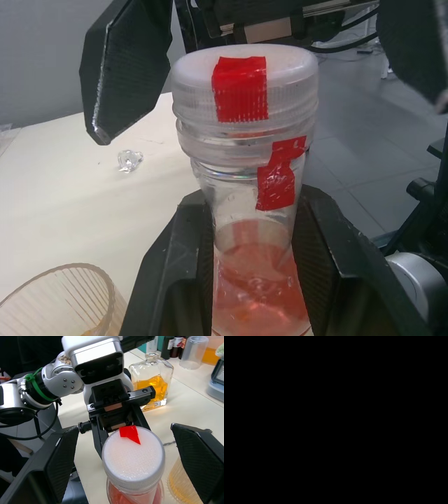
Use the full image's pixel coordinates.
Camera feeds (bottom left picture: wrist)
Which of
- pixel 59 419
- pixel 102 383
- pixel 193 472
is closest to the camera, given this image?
pixel 193 472

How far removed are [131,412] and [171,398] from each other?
29.1cm

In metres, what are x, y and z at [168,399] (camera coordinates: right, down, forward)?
(0.165, -0.054, 0.399)

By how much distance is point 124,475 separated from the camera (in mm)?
73

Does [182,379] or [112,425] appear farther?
[182,379]

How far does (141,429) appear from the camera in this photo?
0.092m

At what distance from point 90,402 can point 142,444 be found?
104mm

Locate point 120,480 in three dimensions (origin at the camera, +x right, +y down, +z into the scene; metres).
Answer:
(0.004, 0.033, 0.072)

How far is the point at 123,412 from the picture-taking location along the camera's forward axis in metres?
0.160

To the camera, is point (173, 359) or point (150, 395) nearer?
point (150, 395)

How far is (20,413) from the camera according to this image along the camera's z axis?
23.7 cm

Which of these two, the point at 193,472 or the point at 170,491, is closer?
the point at 193,472

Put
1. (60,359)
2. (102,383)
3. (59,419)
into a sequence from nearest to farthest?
(102,383), (60,359), (59,419)

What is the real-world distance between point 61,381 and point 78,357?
0.118 meters

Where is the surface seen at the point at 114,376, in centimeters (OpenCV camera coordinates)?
(0.2, -4.2, 14.0)

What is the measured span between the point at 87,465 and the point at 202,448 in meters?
0.252

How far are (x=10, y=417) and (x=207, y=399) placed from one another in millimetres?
476

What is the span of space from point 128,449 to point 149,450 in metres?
0.012

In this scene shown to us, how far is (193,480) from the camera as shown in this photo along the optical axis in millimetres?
75

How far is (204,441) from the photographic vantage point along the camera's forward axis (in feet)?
0.223

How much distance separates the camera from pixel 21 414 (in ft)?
0.786

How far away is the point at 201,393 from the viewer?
402 millimetres

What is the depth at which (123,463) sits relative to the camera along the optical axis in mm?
78
